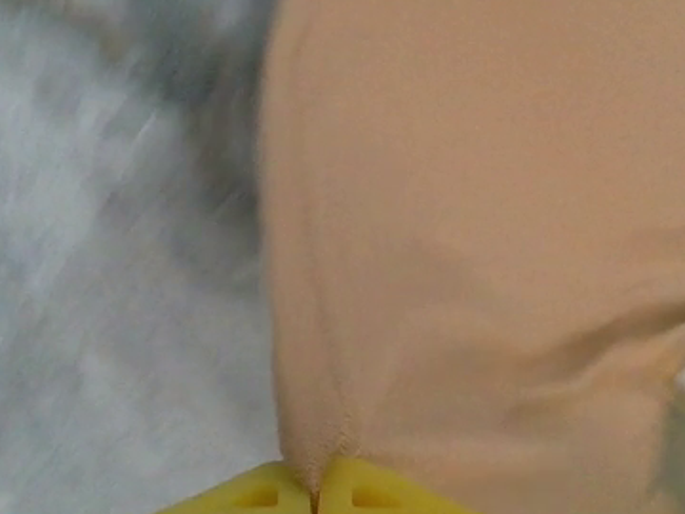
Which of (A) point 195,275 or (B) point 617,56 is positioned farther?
(B) point 617,56

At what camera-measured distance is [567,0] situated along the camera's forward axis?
1.172 ft

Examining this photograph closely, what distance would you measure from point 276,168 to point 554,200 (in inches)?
5.41

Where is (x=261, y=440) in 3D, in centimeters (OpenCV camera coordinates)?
(-3.2, 7.2, 29.6)

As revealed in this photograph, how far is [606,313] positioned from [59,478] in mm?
251

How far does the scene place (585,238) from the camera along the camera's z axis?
0.36 meters

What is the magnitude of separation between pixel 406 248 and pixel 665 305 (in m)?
0.15

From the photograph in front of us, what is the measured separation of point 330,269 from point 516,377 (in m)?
0.10

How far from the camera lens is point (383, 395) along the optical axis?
0.31m

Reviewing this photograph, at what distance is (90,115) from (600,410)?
261 mm

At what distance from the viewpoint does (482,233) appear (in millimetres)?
335

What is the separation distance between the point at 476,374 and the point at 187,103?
167 mm

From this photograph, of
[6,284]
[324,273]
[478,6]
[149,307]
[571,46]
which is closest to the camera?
[6,284]

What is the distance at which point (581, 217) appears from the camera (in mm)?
359

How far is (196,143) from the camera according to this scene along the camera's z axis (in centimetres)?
28.5

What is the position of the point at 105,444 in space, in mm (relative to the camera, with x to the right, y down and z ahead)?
(-87, 68, 271)

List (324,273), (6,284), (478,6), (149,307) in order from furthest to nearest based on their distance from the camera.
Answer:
(478,6), (324,273), (149,307), (6,284)

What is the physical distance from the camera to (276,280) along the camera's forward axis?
296mm

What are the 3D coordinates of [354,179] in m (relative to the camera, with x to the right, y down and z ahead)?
(0.005, -0.032, 0.309)

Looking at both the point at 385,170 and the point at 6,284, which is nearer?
the point at 6,284

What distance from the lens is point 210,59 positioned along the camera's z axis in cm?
28.7

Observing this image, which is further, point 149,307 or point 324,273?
point 324,273

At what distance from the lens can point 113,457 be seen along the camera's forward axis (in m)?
0.27
